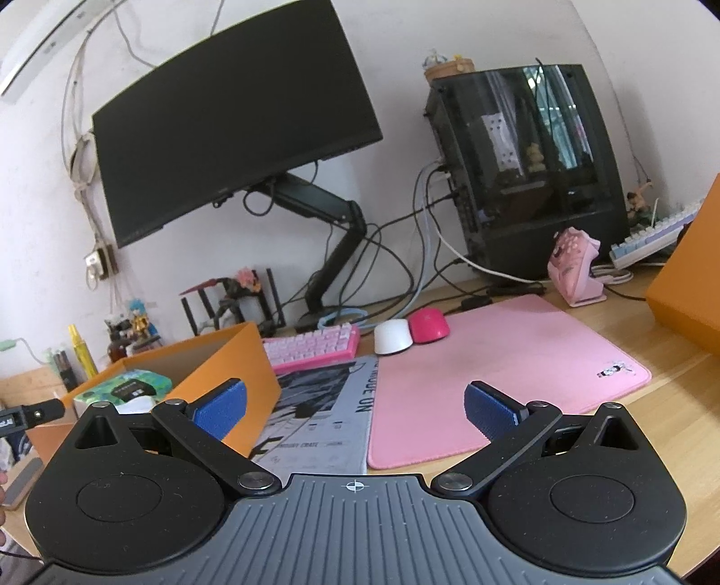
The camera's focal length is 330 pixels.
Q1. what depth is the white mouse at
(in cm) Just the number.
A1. 49.9

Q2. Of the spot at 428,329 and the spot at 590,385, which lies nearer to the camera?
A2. spot at 590,385

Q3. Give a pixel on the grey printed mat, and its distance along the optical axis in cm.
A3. 324,405, 40.1 cm

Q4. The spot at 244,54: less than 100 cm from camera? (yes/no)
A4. yes

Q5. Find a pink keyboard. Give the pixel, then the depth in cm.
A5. 311,347, 56.1 cm

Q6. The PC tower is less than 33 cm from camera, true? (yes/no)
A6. no

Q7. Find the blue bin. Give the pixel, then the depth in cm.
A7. not found

